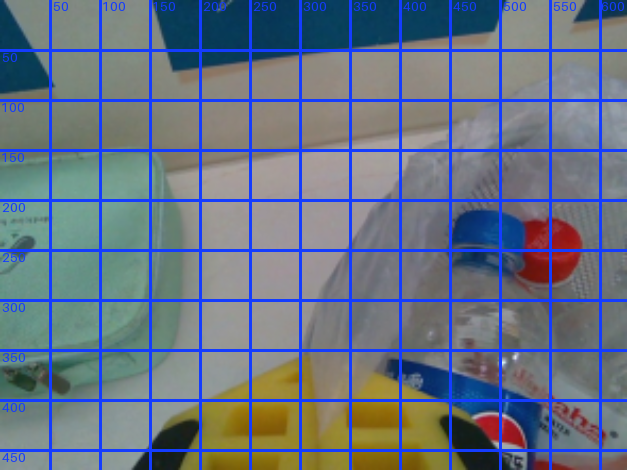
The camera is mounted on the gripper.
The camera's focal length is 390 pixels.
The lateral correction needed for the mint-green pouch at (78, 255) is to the left.
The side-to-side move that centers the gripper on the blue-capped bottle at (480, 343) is 58 millimetres right.
